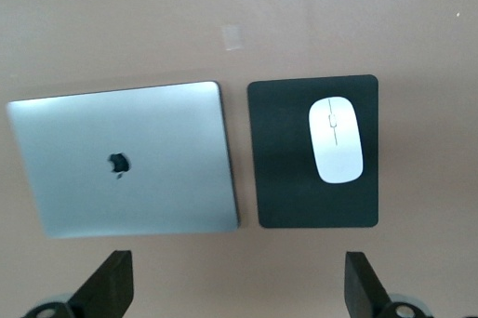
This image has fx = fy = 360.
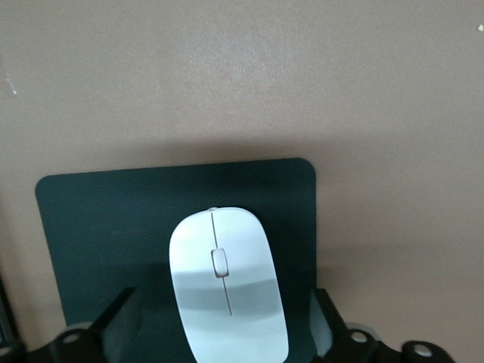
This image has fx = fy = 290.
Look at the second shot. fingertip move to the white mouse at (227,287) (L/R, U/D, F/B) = right: 0.1 centimeters / up: 0.5 centimeters / back: 0.0 centimeters
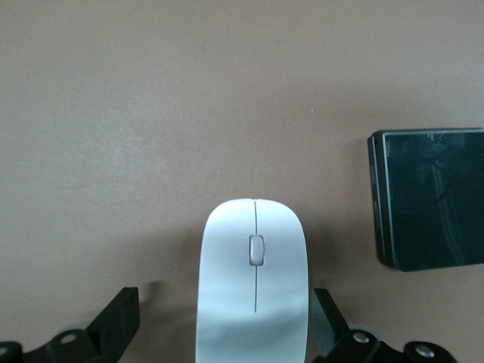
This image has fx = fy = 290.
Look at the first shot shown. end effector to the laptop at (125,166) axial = 33.4 centimeters
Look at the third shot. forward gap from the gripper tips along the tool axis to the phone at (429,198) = 0.6 centimeters
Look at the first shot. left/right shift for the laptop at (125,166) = left: 18.1 centimeters
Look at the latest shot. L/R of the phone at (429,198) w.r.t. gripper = right
